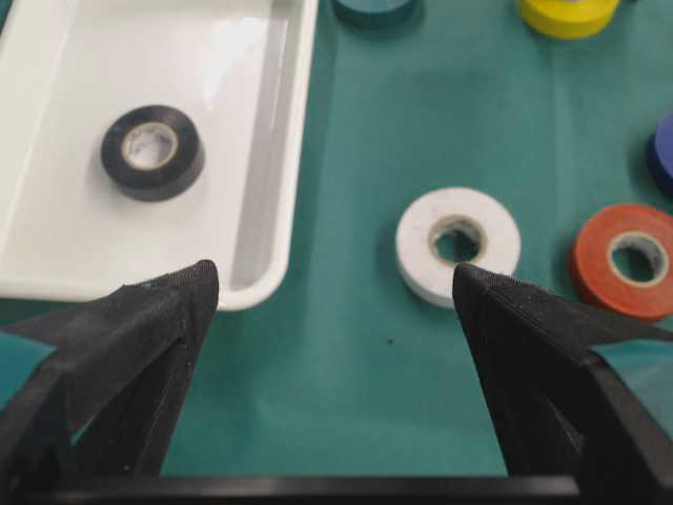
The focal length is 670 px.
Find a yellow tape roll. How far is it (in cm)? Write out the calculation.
Pixel: (554, 18)
Edges: (525, 19), (610, 19)
Span in pixels = 610 − 525 = 85 px
Physical span ≈ 6.1 cm
Depth = focal length × physical span / span in pixels = 670 × 6.1 / 85 = 48.1 cm
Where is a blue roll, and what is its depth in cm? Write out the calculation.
Pixel: (368, 15)
Edges: (337, 14), (410, 14)
Span in pixels = 410 − 337 = 73 px
Physical span ≈ 5.7 cm
Depth = focal length × physical span / span in pixels = 670 × 5.7 / 73 = 52.3 cm
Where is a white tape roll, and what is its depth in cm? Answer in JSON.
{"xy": [445, 210], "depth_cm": 43.2}
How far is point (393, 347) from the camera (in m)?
0.42
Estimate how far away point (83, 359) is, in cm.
9.7
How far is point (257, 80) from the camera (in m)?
0.50
